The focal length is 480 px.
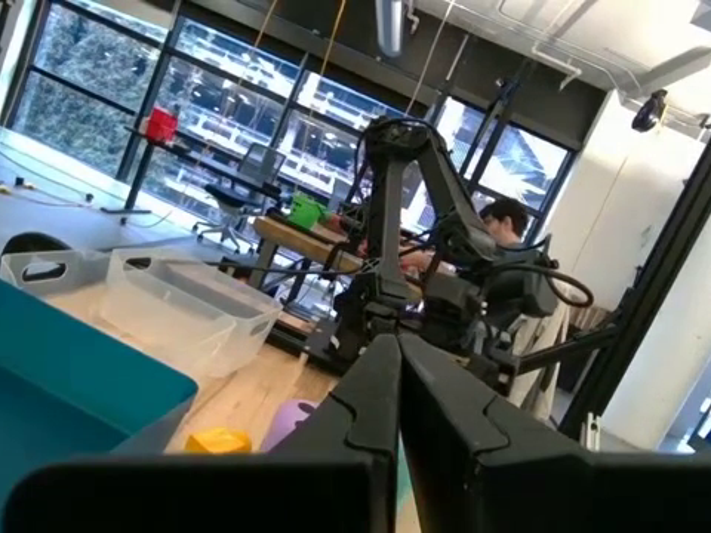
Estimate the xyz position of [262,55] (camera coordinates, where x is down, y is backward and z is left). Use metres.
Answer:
(-1.875, -4.267, 0.821)

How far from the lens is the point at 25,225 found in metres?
3.145

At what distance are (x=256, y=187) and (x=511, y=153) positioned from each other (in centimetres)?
227.1

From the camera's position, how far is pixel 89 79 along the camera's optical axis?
14.763ft

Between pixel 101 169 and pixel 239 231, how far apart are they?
4.866ft

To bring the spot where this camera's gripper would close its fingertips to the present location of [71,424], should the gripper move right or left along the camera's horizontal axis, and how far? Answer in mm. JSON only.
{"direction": "left", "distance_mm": 240}

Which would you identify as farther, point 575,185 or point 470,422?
point 575,185

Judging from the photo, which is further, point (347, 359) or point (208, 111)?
point (208, 111)

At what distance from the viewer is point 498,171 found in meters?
4.237

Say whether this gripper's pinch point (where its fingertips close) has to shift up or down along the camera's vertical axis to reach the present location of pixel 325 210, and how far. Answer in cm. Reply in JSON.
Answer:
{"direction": "up", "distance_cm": 28.9}

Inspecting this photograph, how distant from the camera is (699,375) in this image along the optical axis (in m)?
3.743

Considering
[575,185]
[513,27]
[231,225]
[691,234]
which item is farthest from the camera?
[231,225]

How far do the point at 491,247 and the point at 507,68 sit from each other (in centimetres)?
395.8

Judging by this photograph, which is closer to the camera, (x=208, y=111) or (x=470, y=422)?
(x=470, y=422)

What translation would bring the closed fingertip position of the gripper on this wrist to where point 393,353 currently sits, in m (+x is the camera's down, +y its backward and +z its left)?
(-0.003, 0.017, 0.004)

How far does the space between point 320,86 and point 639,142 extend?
2.737 meters

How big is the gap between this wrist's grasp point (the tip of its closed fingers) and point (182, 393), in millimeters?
338

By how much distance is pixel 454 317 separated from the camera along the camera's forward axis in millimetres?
548

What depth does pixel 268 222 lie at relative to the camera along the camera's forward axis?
2.057m

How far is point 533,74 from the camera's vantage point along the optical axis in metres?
4.047

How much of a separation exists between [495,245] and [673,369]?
158.02 inches

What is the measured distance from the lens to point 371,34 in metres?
4.127

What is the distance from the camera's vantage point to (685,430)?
12.602ft

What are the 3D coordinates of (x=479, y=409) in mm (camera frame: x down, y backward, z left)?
(21, -69, -18)

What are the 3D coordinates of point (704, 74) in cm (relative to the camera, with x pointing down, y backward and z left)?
(-133.2, -328.8, -242.3)

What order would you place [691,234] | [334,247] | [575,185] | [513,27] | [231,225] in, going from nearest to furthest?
[691,234]
[334,247]
[513,27]
[575,185]
[231,225]

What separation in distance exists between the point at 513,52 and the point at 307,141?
1901mm
